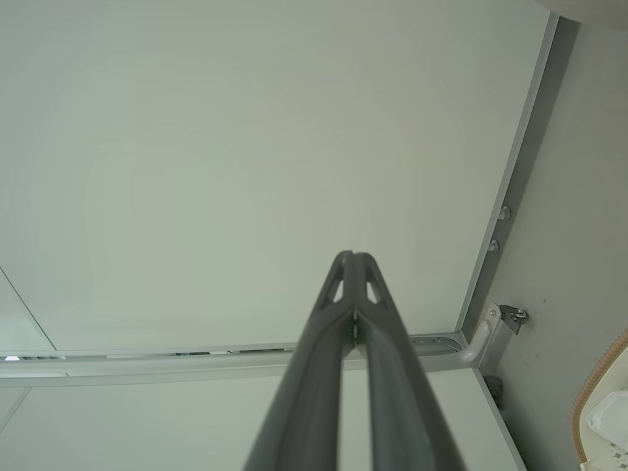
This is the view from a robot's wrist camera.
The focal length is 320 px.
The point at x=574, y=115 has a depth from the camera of 0.55 m.
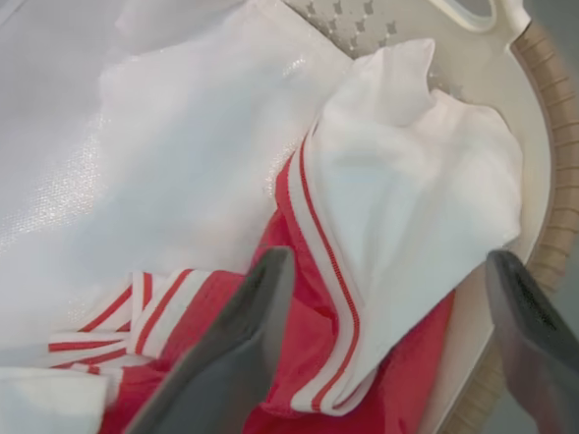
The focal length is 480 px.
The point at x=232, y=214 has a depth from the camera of 0.25 m.
